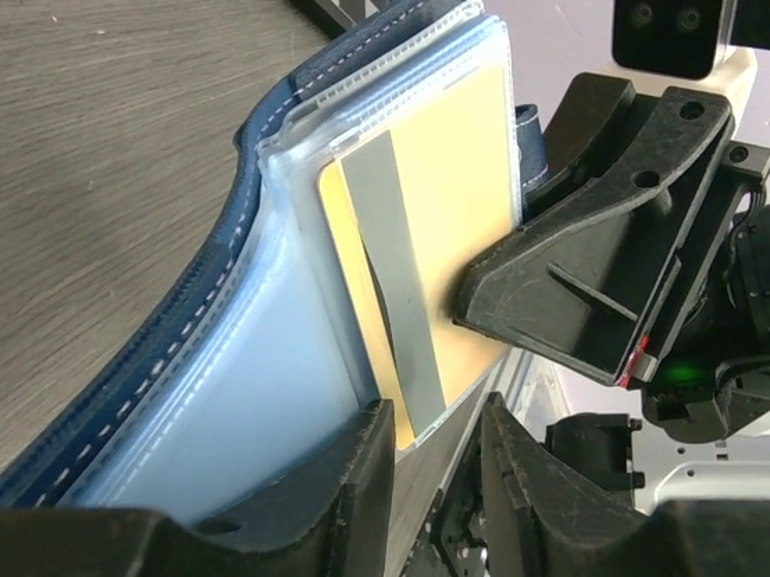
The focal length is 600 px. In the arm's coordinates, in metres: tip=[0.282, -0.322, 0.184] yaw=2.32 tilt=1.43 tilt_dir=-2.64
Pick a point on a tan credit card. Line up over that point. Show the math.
Tan credit card: pixel (417, 191)
Where the gripper would land: (415, 411)
Offset right in the picture ≈ -0.037 m
Offset up in the picture ≈ 0.035 m
Picture right, in the arm's axes = (cos(yaw), sin(yaw)) = (cos(2.32), sin(2.32)) = (-0.681, 0.732)
Picture up, in the arm's axes = (-sin(yaw), cos(yaw)) = (-0.732, -0.681)
Move = offset right × picture right + offset up × picture up = -0.037 × (-0.681, 0.732) + 0.035 × (-0.732, -0.681) = (0.000, -0.051) m
Goal = tip + move = (0.282, -0.322) + (0.000, -0.051) = (0.282, -0.373) m
Distance to move = √(0.000² + (-0.051)²) = 0.051 m
Lined up already (within 0.02 m)? 0.051 ≥ 0.02, so no
